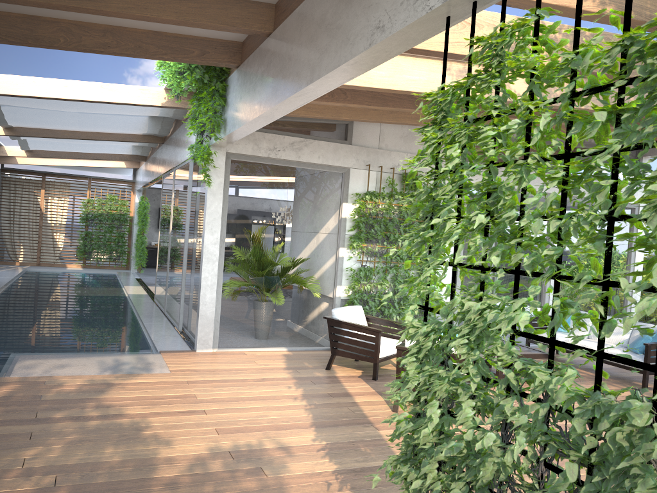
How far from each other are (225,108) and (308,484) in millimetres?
4471

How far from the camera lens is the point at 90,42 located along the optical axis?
5599mm

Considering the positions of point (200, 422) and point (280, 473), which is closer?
point (280, 473)

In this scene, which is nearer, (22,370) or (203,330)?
(22,370)

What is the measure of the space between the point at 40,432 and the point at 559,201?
408 cm

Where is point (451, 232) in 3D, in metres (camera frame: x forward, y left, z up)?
(2.47, -0.53, 0.06)

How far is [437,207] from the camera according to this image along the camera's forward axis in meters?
2.60

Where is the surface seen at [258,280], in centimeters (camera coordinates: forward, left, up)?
(781, 96, -46)

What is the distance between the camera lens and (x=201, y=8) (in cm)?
485

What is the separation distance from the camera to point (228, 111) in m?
6.51

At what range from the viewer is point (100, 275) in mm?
17732

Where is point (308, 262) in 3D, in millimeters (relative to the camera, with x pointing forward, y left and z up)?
(8078, 287, -232)

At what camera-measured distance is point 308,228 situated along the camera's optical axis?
317 inches

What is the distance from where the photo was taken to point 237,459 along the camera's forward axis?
4067mm

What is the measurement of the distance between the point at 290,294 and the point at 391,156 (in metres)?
2.52

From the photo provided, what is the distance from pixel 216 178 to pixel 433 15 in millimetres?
5182

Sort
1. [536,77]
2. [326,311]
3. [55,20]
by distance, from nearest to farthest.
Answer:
[536,77]
[55,20]
[326,311]

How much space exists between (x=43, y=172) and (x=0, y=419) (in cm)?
1617

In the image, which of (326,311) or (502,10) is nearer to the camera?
(502,10)

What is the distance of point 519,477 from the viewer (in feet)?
6.67

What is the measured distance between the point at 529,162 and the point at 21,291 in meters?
13.2

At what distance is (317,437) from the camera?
4.62 metres

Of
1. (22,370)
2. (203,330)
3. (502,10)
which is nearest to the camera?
(502,10)
